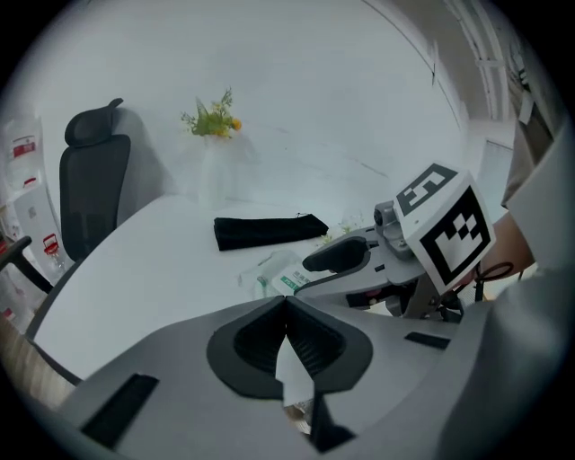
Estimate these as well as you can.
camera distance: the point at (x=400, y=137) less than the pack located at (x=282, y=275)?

no

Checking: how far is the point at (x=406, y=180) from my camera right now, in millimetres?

748 millimetres

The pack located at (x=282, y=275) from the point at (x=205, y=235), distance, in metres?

0.226 metres

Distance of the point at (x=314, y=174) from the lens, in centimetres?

58.5 centimetres

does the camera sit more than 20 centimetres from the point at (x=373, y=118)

yes

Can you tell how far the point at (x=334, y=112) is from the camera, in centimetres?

45.3 centimetres

